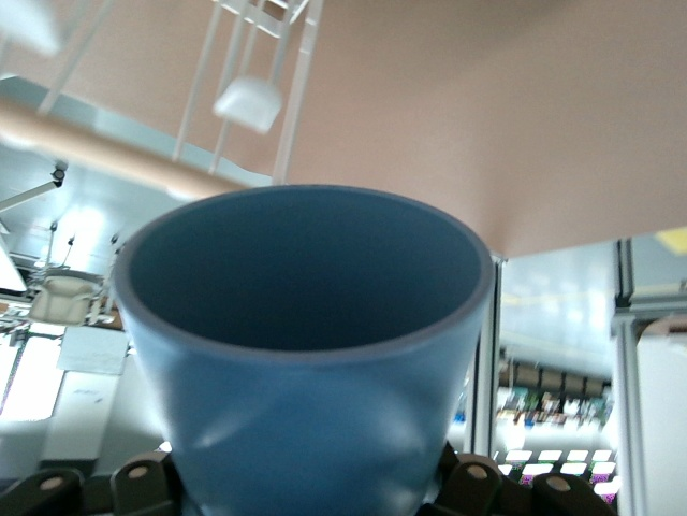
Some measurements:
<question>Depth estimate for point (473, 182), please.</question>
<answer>490 mm</answer>
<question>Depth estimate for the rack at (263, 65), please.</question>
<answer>330 mm</answer>
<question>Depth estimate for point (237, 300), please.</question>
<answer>125 mm</answer>
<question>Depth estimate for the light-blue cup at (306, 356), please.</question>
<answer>69 mm</answer>
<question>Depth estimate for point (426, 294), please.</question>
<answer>117 mm</answer>
